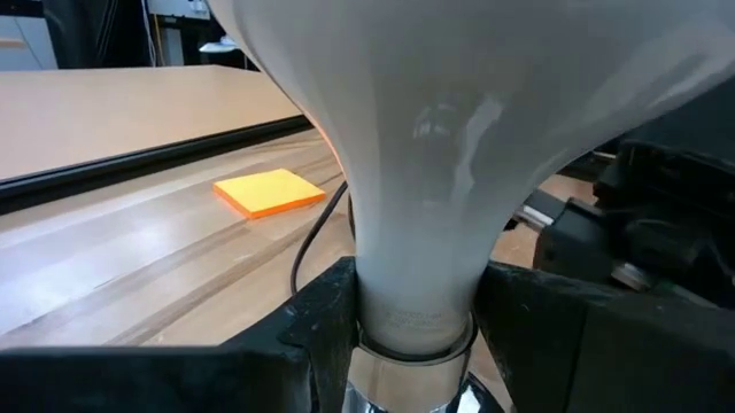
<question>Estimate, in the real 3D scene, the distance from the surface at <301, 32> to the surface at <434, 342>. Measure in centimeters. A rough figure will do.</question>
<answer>7 centimeters</answer>
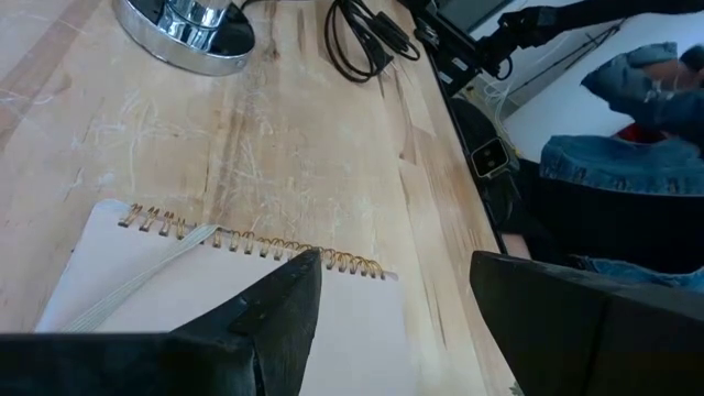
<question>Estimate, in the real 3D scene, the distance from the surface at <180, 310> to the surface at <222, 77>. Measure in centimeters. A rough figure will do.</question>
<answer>15 centimeters</answer>
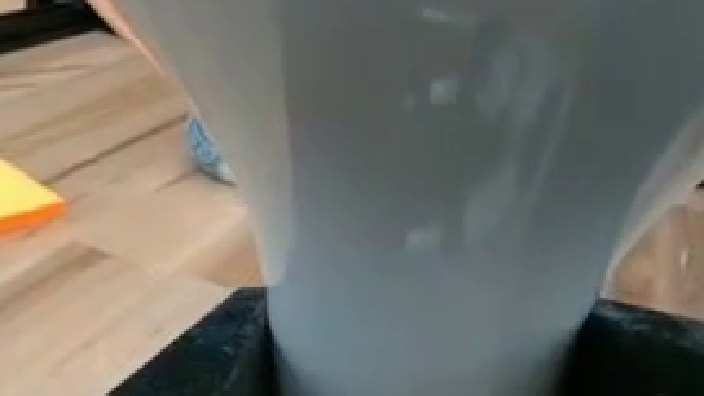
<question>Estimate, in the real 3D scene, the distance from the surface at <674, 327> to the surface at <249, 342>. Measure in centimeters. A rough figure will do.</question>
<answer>4 centimeters</answer>
